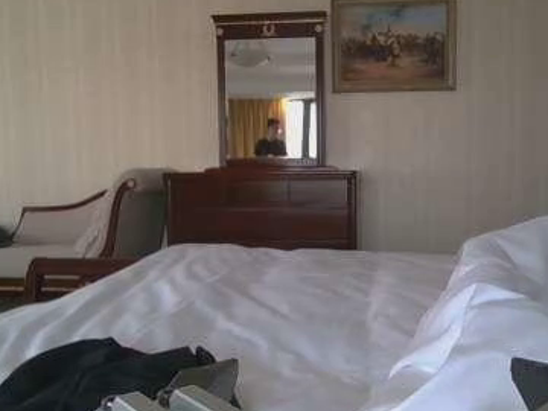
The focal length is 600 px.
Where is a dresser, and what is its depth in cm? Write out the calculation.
Position in the image: (288, 209)
Endpoints: (168, 207), (356, 207)
Span in pixels = 356 − 168 = 188 px
Real span ≈ 112.4 cm
Distance = focal length × real span / span in pixels = 600 × 112.4 / 188 = 358.7 cm
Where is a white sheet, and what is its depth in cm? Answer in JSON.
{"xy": [318, 323], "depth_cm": 108.7}
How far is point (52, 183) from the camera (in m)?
4.087
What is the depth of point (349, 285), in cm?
142.6
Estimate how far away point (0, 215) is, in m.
4.132
